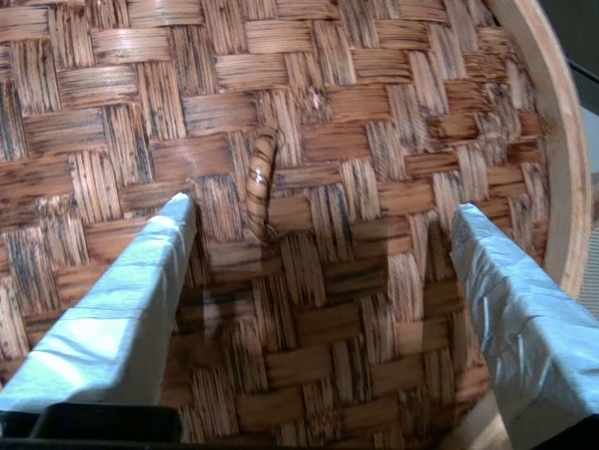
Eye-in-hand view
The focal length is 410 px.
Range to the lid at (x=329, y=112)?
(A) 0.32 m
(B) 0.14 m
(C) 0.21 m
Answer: (B)
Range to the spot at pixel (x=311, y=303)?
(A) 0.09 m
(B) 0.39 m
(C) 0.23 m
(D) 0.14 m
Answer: (D)
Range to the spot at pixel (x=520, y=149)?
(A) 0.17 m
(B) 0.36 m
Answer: (A)
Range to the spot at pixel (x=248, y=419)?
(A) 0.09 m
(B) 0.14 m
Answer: (B)
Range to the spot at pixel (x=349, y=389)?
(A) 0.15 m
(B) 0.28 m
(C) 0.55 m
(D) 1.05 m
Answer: (A)
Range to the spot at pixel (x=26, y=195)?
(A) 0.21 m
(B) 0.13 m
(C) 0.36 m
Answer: (B)
